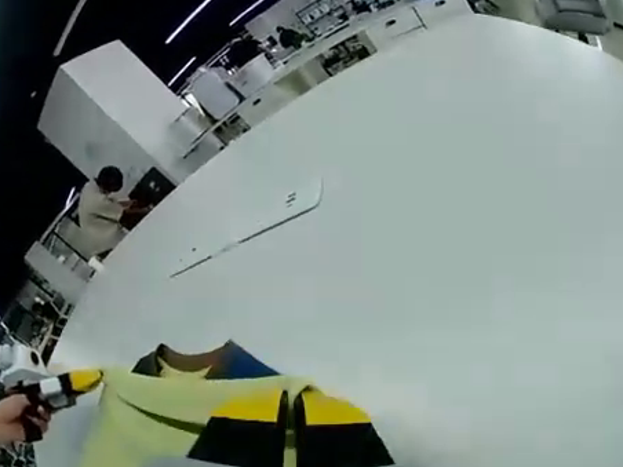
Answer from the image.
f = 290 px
**Question:** Where along the depth axis is the bench at x=492, y=204, counting from the camera? Answer in inches. Just the number.
**Answer:** 6.6

**Question:** Given the spot at x=189, y=32 and the flat white strip at x=244, y=227, return the one farther from the camera.
**Answer:** spot at x=189, y=32

**Question:** does the spot at x=250, y=256 exceed 5.6 inches in distance from the camera
Answer yes or no.
**Answer:** yes

